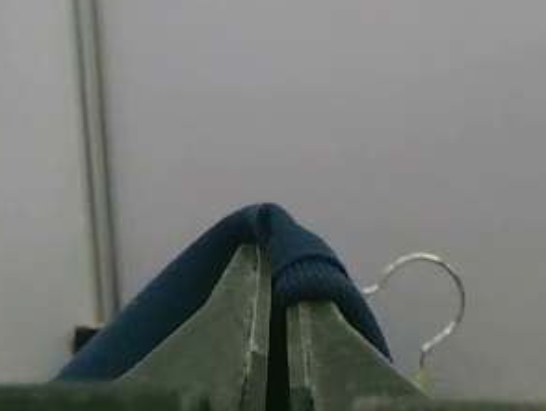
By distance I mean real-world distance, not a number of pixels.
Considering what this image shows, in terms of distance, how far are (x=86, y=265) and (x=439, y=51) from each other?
20.41 inches

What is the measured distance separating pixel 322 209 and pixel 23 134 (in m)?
0.35

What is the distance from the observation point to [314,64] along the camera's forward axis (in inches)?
31.00

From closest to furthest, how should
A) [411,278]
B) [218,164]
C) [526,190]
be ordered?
[526,190] < [411,278] < [218,164]

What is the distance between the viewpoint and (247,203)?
854mm

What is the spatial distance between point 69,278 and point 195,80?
0.976 feet

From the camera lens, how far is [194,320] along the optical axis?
0.10 metres

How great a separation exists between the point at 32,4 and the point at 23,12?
1.6cm

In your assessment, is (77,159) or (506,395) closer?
(506,395)

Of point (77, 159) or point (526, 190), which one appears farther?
point (77, 159)

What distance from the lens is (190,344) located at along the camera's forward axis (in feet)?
0.31

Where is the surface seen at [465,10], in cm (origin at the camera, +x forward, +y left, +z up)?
(71.5, -19.2, 19.5)

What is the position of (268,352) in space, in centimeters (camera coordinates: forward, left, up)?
(9.4, 0.1, -1.9)

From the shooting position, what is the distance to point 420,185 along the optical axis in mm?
768

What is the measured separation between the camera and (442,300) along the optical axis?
780 mm

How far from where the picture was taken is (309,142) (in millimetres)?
808

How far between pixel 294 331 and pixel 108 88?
0.84 meters

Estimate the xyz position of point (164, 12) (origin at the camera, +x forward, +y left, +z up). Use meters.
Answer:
(0.846, 0.127, 0.227)

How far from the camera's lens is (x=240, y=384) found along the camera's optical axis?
0.08m

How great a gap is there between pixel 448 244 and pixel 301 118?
21.0 centimetres

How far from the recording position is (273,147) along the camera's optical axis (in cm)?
82.6

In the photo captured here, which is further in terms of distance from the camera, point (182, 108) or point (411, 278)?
point (182, 108)

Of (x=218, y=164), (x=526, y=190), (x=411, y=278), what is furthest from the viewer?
(x=218, y=164)
